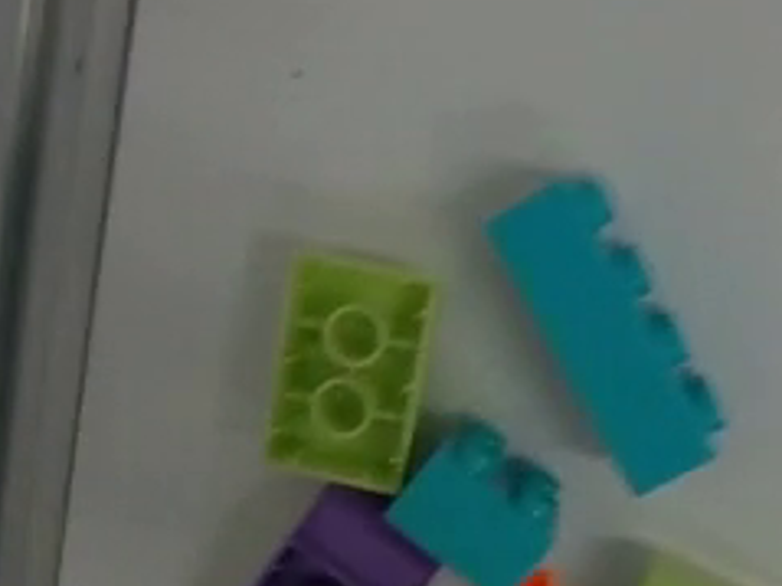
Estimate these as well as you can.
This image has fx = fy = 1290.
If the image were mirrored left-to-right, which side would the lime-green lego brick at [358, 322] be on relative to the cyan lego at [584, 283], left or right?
right
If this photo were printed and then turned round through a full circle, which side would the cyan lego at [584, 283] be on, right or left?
right
